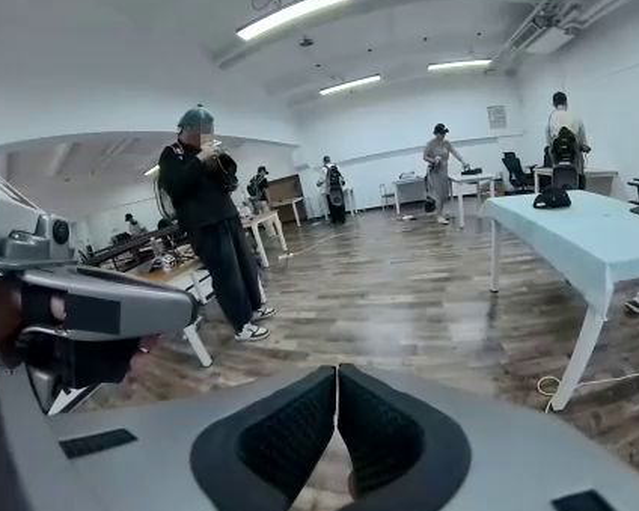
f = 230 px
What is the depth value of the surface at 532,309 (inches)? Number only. 47.1
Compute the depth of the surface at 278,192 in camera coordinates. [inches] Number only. 259.2
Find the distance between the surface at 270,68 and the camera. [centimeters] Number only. 359.3
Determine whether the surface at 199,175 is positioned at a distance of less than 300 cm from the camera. Yes
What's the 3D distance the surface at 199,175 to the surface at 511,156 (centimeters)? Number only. 565.2
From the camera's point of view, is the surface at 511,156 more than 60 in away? Yes
